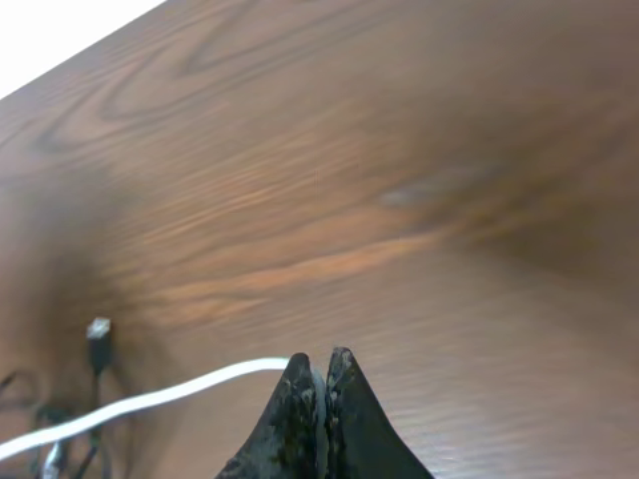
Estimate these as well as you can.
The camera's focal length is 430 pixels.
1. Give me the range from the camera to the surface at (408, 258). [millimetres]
Its depth is about 281 millimeters.
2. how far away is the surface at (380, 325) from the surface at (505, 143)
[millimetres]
142 millimeters
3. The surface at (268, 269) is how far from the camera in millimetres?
Its depth is about 318 millimeters.
